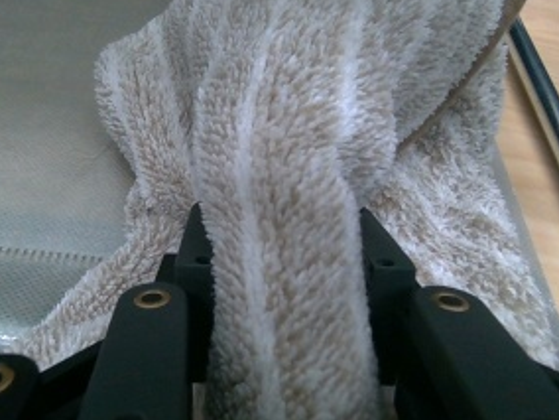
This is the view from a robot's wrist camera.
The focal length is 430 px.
Straight-line distance, the towel at (298, 180) to the spot at (461, 144): 6.9 centimetres.
Measured from the camera, the towel at (298, 180) is 7.6 centimetres away.
The straight-line distance between the spot at (20, 231) and the spot at (288, 261) is 8.7 centimetres.
